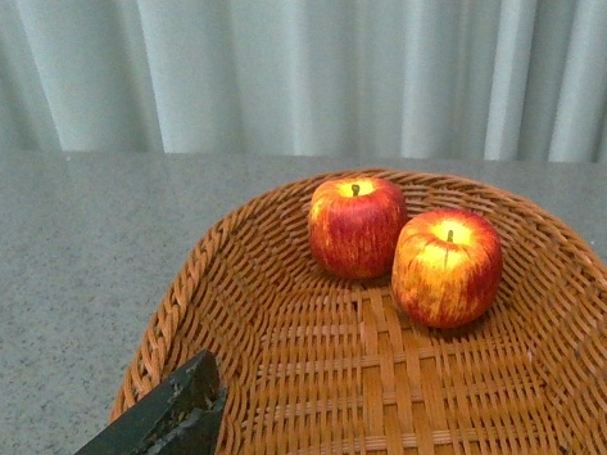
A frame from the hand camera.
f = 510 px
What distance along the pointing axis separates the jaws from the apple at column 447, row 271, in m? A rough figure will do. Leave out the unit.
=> 0.16
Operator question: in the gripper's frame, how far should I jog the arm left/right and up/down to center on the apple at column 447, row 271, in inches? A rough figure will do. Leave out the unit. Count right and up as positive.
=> 1, -3
